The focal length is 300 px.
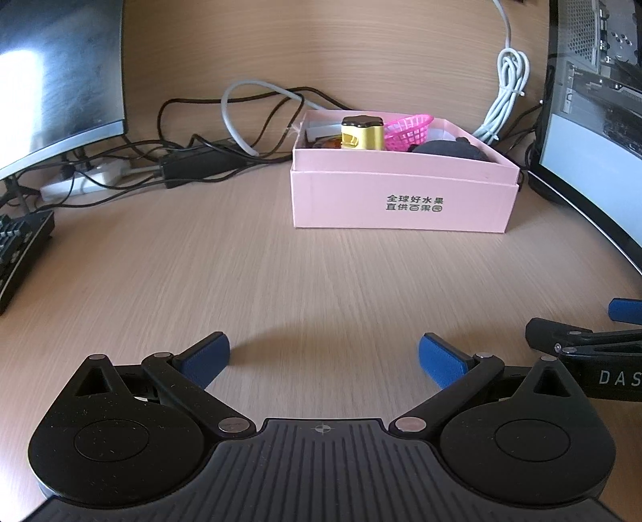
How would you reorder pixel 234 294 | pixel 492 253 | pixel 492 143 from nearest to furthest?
1. pixel 234 294
2. pixel 492 253
3. pixel 492 143

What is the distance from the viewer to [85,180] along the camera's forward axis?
343mm

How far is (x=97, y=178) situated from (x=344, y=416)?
45.4 centimetres

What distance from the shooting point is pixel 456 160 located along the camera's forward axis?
21.4 cm

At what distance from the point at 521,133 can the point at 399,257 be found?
35.3 centimetres

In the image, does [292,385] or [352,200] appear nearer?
[292,385]

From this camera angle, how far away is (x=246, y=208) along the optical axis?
0.287 m

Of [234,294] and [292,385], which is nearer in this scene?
[292,385]

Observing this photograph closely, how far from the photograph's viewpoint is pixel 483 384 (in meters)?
0.074

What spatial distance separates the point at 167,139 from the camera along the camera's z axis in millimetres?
390

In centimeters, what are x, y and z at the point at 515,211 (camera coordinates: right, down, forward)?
(22.6, -6.0, 29.4)

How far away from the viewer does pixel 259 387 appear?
0.465 ft

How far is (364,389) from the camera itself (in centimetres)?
14.1

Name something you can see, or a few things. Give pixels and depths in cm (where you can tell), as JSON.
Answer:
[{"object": "pink box", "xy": [401, 197], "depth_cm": 23.6}, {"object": "pink mesh basket", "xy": [408, 129]}, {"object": "wooden desk", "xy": [281, 289], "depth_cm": 19.8}]

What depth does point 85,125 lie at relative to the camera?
9.18 inches

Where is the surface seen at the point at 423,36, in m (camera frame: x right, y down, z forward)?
(0.143, -0.318, 0.314)

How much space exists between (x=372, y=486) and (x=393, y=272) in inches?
6.98

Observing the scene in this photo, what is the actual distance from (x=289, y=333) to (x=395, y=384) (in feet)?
0.219
